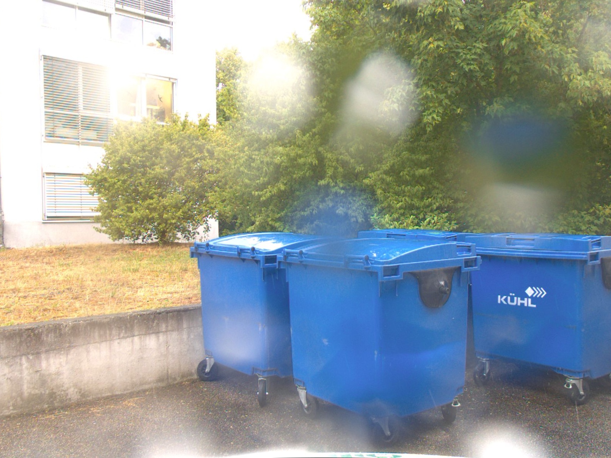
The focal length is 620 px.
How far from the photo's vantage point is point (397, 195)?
9392mm

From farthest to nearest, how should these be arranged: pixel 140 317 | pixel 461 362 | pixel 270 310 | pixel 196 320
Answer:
1. pixel 196 320
2. pixel 140 317
3. pixel 270 310
4. pixel 461 362

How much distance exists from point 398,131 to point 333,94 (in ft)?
3.98

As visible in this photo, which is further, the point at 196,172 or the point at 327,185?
the point at 196,172

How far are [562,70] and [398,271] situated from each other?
5621 mm

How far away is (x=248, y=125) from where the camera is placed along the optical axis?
11472mm

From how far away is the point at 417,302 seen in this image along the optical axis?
4056 millimetres

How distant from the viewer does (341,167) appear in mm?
9667

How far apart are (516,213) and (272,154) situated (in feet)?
13.4

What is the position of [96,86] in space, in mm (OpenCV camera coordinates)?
(-6378, -4164, 18964)

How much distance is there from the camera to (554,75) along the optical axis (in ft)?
26.9

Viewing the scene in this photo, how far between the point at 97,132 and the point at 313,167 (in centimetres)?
1021

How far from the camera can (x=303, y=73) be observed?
9.79 metres

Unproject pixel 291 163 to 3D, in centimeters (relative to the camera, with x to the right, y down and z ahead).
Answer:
(-22, -99, 982)

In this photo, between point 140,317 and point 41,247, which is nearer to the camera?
point 140,317

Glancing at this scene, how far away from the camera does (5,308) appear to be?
6349 mm

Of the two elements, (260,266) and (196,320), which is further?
(196,320)

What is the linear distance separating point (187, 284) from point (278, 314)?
10.9ft

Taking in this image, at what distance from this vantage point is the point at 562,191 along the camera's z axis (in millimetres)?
10964

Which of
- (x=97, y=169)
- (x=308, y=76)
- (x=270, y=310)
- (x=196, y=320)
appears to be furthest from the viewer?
(x=97, y=169)

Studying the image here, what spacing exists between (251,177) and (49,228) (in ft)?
29.7

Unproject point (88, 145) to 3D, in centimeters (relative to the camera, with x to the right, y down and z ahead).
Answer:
(-636, -233, 1821)

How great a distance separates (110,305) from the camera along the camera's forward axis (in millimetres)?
6482
